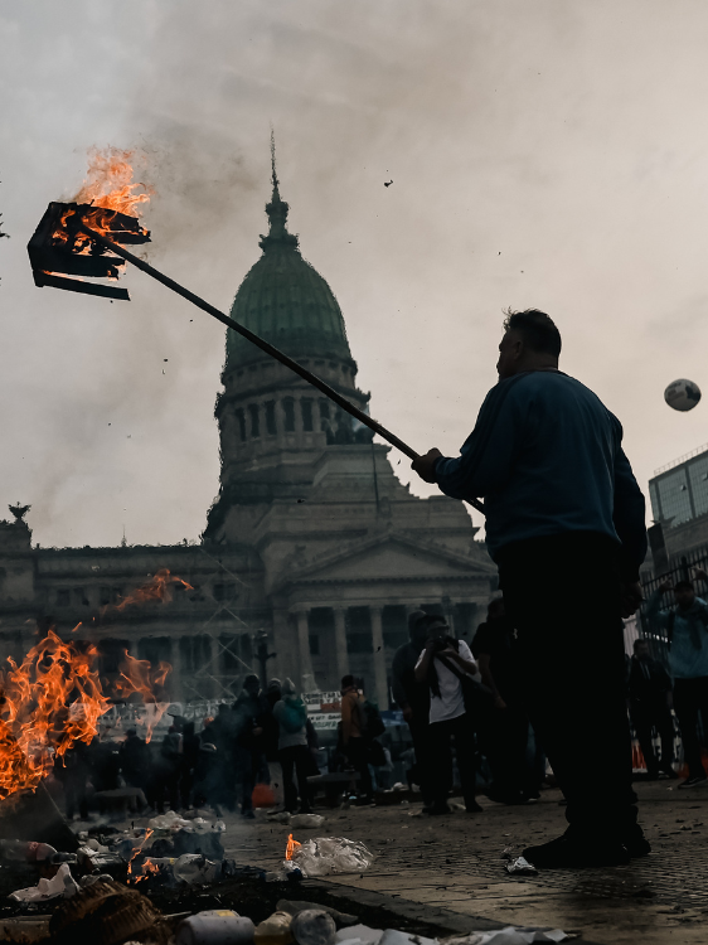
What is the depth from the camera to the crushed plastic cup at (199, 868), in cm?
489.5
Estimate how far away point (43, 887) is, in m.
4.520
